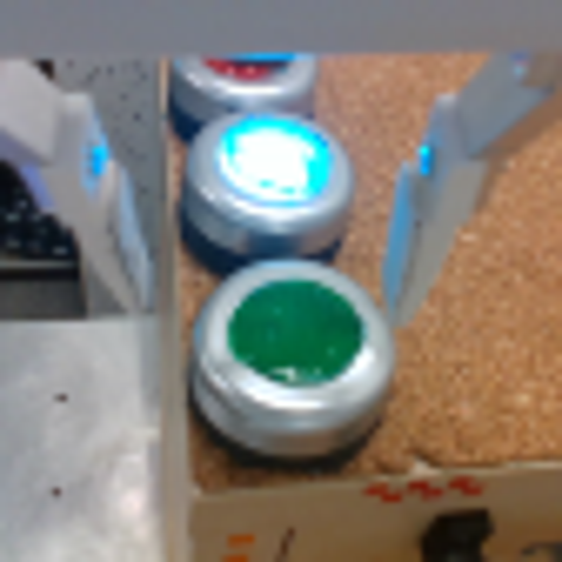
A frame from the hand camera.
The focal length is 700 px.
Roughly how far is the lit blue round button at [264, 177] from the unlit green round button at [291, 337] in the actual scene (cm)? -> 6.8
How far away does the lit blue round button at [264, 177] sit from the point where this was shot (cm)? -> 26.1
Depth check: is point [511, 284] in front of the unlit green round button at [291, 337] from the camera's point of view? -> no
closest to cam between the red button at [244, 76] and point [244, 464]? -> point [244, 464]
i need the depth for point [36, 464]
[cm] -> 69.5
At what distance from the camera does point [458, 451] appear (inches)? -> 9.7
